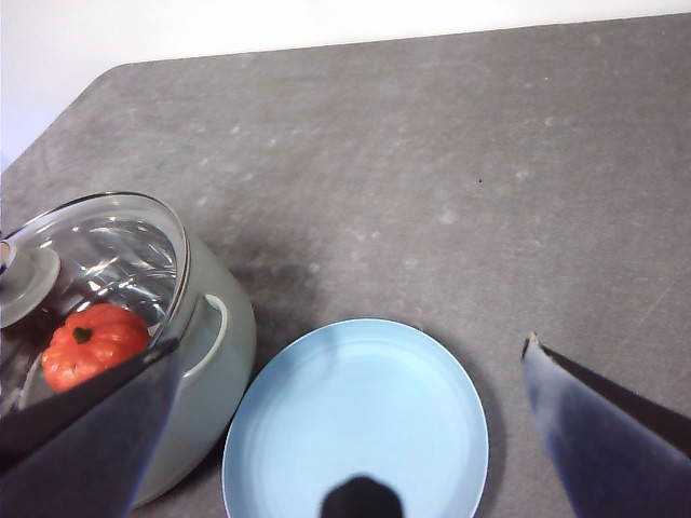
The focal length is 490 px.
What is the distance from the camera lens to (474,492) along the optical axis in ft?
1.050

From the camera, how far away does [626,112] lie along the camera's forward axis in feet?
1.646

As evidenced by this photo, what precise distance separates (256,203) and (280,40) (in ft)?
1.173

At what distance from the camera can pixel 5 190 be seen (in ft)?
2.586

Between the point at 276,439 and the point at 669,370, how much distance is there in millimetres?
298

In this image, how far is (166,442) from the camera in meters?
0.344

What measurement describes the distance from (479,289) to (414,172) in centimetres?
17.4

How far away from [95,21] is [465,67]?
0.693 metres

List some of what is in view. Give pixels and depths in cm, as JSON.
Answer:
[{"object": "pumpkin", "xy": [93, 343], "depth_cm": 37.4}]

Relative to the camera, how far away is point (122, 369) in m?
0.105

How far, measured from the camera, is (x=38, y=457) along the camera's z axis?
2.99 inches

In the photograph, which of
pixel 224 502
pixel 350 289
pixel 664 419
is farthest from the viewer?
pixel 350 289

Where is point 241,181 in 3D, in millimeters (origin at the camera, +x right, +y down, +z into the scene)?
(-144, -97, 623)

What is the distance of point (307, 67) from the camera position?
0.749m

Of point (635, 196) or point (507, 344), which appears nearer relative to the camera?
point (507, 344)

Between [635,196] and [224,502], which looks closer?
[224,502]

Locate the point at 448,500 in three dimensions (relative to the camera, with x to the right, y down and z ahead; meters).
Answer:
(0.065, 0.166, 0.335)

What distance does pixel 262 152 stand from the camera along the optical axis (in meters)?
0.648
